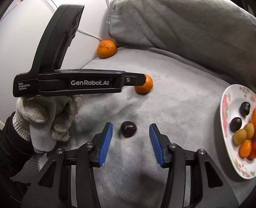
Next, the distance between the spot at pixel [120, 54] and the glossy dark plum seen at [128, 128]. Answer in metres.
0.271 metres
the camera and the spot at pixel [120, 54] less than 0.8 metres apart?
yes
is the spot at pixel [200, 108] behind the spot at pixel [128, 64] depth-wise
no
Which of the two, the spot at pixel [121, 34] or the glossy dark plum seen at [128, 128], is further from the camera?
the spot at pixel [121, 34]
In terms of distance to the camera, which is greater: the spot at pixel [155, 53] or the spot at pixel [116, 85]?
the spot at pixel [155, 53]
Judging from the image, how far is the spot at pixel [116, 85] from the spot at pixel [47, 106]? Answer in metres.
0.087 metres
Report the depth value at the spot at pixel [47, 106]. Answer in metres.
0.092 metres
